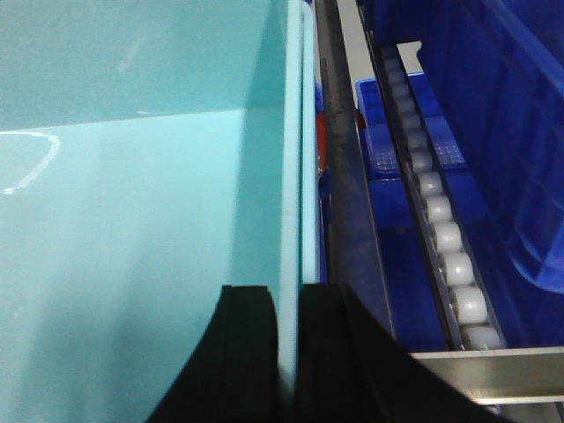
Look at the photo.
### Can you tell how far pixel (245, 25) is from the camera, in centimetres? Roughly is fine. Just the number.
20

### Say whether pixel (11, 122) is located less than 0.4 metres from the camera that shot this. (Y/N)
Y.

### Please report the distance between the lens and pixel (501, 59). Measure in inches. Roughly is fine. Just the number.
15

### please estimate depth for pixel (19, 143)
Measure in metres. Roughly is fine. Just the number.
0.24

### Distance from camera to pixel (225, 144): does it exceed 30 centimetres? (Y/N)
N.

